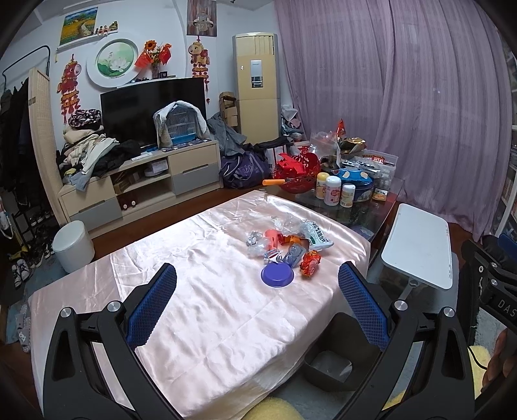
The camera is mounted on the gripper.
Prompt: Estimate the purple bowl at pixel (277, 275)'s real width, not how big it looks in the image.
Response: 7.6 cm

Prompt: If I drew a straight line from the purple bowl at pixel (277, 275) to the pale pink cloth at pixel (200, 310), how long would it be?
Response: 18.7 cm

Prompt: distance from camera to the red-orange wrapper at pixel (310, 263)?
Response: 41.5 cm

Prompt: Is it the pale pink cloth at pixel (200, 310) or the purple bowl at pixel (277, 275) that's farther from the camera?
Response: The purple bowl

